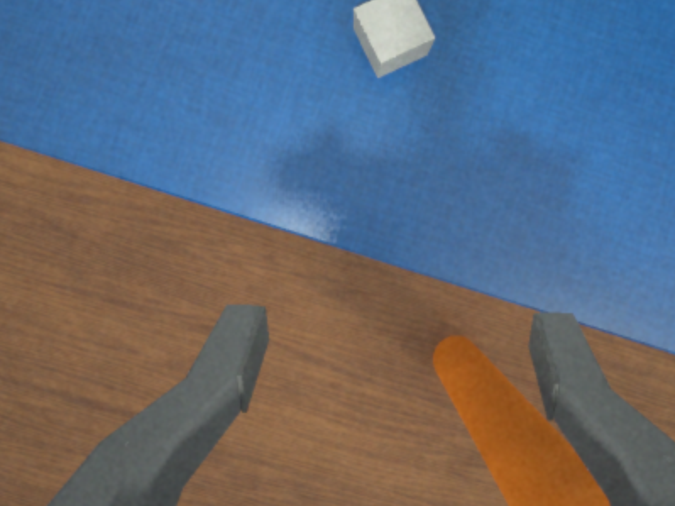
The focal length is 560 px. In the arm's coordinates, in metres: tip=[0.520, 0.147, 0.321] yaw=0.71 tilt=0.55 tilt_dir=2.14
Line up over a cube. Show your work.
Cube: at (393, 31)
Where the gripper would land: (367, 253)
Error right in the image ≈ 0.012 m
Error up in the image ≈ 0.156 m
Image right, in the arm's axes = (cos(yaw), sin(yaw)) = (cos(0.71), sin(0.71)) = (0.758, 0.652)
Image up, in the arm's axes = (-sin(yaw), cos(yaw)) = (-0.652, 0.758)
Move = error right × image right + error up × image up = 0.012 × (0.758, 0.652) + 0.156 × (-0.652, 0.758) = (-0.093, 0.126) m
New position = tip + move = (0.520, 0.147) + (-0.093, 0.126) = (0.427, 0.273) m
Length of the move = √((-0.093)² + 0.126²) = 0.157 m
Lined up before the move (within 0.02 m)? 0.157 ≥ 0.02, so no
